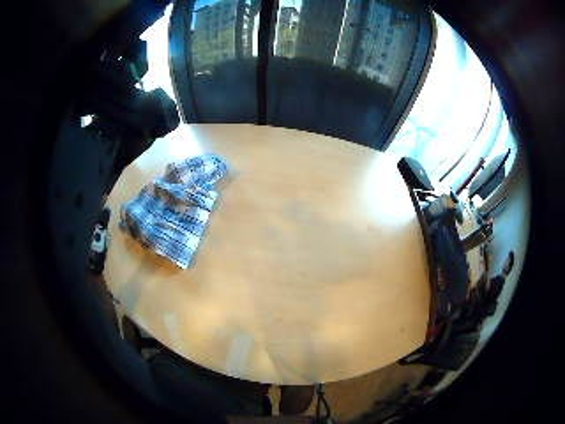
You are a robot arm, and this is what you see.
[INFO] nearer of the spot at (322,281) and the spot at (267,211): spot at (322,281)
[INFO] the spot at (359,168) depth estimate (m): 0.48
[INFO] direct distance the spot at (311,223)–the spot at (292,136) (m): 0.43
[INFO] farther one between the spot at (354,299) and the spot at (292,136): spot at (292,136)
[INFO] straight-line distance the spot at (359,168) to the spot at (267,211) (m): 0.39
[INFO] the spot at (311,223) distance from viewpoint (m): 0.30
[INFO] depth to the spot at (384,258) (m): 0.25
